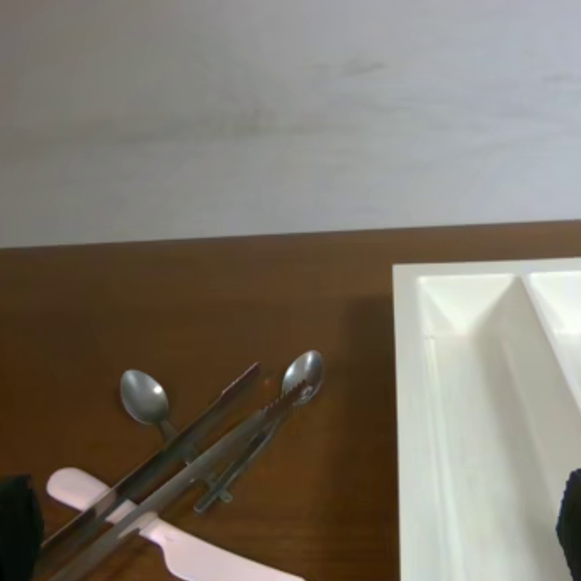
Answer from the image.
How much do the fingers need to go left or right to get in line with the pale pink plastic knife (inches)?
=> left 2.0
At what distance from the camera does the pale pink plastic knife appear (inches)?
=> 10.8
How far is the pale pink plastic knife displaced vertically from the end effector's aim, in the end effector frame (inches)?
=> down 6.4
